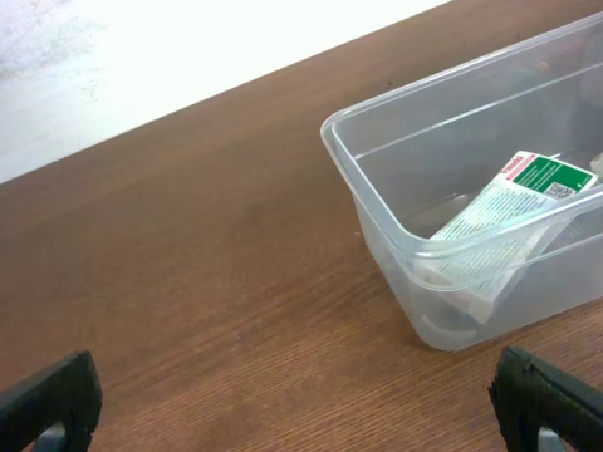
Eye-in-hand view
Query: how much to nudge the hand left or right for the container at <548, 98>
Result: Right 17.1 centimetres.
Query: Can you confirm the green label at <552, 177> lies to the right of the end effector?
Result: Yes.
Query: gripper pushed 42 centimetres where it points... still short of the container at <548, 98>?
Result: No.
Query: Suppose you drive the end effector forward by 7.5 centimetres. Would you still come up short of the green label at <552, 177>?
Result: Yes.
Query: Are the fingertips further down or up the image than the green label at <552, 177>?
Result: Down.
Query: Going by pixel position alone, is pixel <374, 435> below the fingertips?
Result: Yes.
